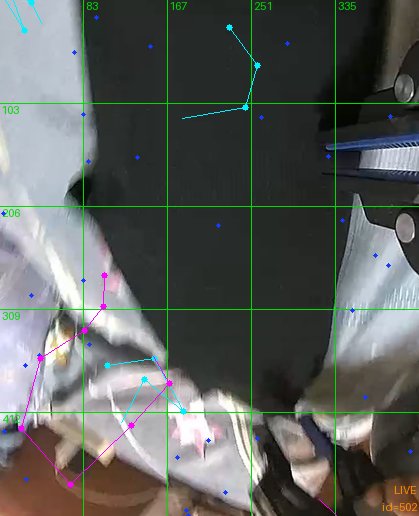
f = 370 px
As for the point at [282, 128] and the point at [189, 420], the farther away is the point at [189, 420].
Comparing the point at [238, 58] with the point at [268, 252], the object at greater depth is the point at [268, 252].
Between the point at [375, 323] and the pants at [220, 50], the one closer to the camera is the pants at [220, 50].
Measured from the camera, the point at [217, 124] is 144mm away.
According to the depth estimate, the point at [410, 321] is 218mm from the camera.
